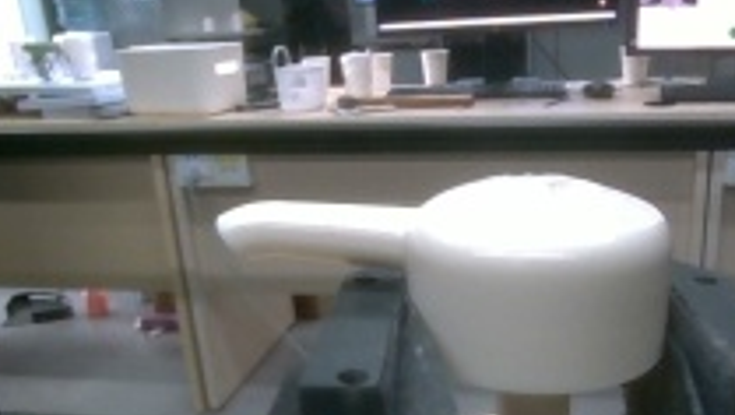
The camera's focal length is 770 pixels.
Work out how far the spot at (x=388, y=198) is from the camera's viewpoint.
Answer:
about 1.66 m
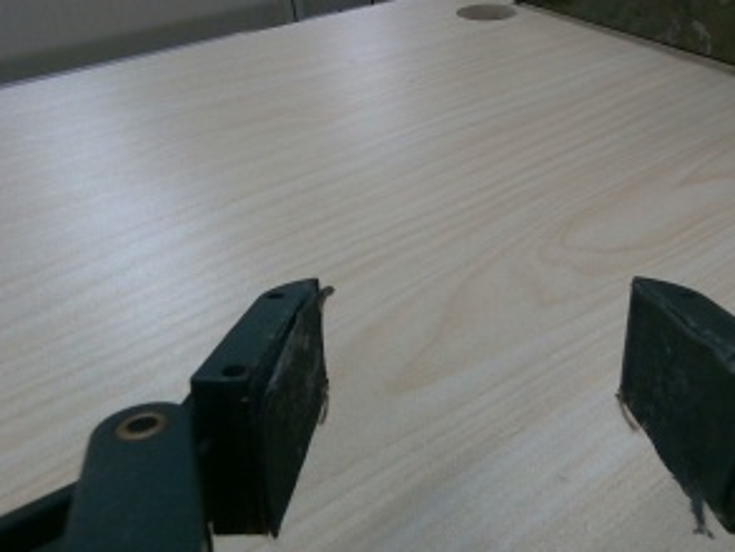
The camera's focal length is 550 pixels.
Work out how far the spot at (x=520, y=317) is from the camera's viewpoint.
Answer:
about 0.18 m
